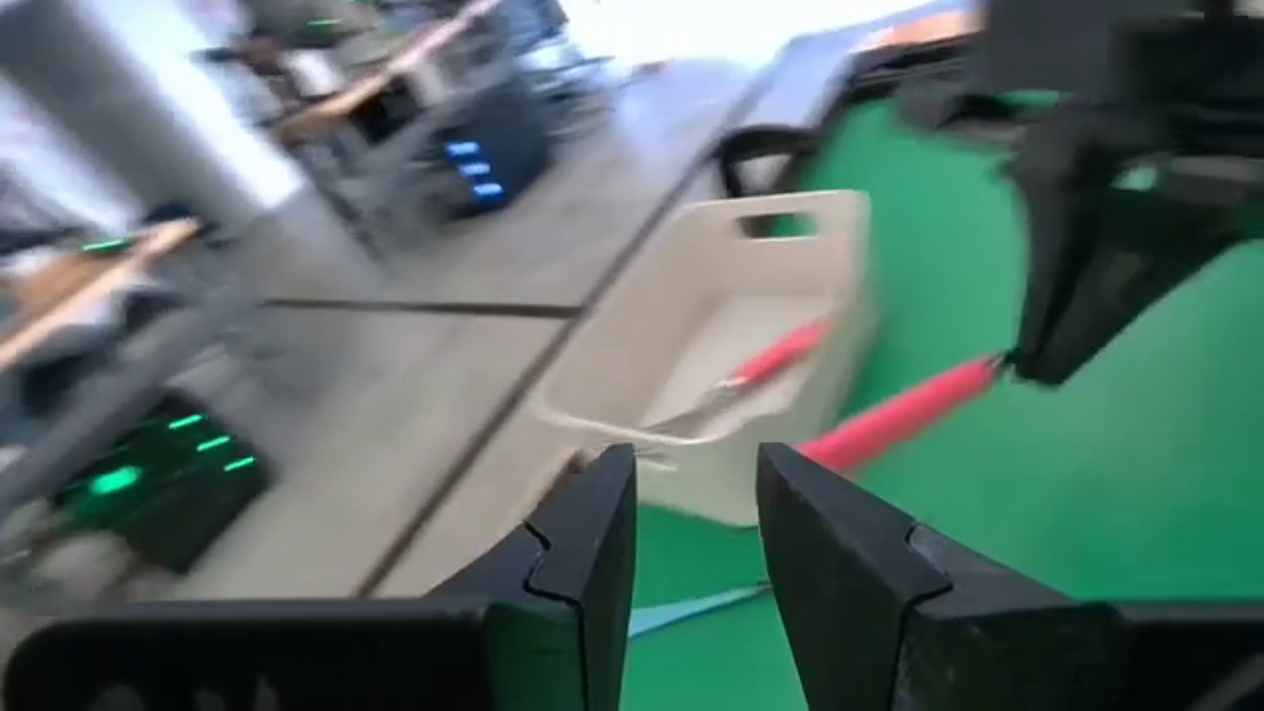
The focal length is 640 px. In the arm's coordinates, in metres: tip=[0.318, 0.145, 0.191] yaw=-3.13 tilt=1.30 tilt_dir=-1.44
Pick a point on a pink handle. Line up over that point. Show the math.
Pink handle: at (899, 411)
Going straight down, the gripper lands: below the image
Offset right in the image ≈ 0.044 m
Offset up in the image ≈ 0.069 m
Image right, in the arm's axes = (cos(yaw), sin(yaw)) = (cos(-3.13), sin(-3.13)) = (-1.000, -0.012)
Image up, in the arm's axes = (-sin(yaw), cos(yaw)) = (0.012, -1.000)
Move = offset right × image right + offset up × image up = 0.044 × (-1.000, -0.012) + 0.069 × (0.012, -1.000) = (-0.043, -0.070) m
Goal = tip + move = (0.318, 0.145) + (-0.043, -0.070) = (0.275, 0.075) m
Distance to move = √((-0.043)² + (-0.070)²) = 0.082 m
Already lined up (within 0.02 m)? 0.082 ≥ 0.02, so no
